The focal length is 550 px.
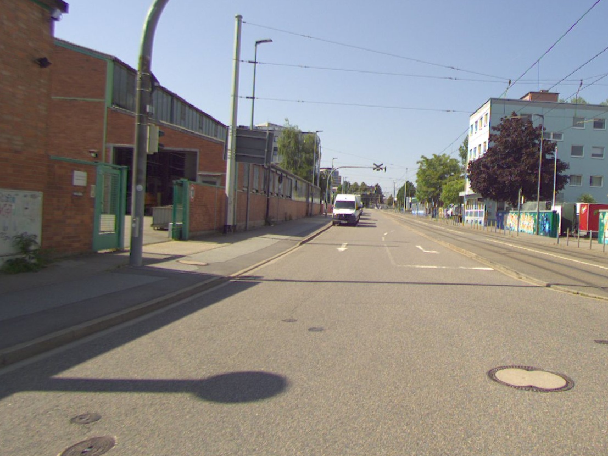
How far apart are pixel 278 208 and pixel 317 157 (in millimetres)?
38097

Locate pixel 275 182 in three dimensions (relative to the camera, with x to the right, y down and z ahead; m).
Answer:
(-1.82, -3.08, 38.52)

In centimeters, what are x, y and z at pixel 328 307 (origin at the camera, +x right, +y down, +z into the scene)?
(40, 117, 835)

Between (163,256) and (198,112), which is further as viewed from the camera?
(198,112)

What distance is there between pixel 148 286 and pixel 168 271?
205 centimetres

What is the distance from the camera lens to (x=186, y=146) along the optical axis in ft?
89.0

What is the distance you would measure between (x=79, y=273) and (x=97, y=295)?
2088 millimetres

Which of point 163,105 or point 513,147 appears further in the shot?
point 513,147

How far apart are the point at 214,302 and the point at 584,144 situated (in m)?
64.4

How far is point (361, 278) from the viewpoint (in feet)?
39.7

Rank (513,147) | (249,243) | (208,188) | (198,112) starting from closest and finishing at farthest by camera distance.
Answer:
(249,243)
(208,188)
(198,112)
(513,147)

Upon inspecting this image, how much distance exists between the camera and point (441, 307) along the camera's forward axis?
829 centimetres

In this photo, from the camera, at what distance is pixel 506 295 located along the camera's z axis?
9.50m

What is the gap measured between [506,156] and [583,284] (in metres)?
46.2

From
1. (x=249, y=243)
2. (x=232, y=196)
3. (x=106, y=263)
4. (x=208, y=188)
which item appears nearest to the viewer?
(x=106, y=263)

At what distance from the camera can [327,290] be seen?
10.2 meters

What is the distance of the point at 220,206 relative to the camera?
80.1ft

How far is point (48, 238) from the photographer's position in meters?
11.9

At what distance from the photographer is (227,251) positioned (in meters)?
16.8

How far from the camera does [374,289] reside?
34.1ft

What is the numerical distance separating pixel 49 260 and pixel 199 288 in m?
3.04

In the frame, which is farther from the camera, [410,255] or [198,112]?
[198,112]

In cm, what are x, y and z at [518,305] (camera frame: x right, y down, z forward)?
(349, 122, 852)
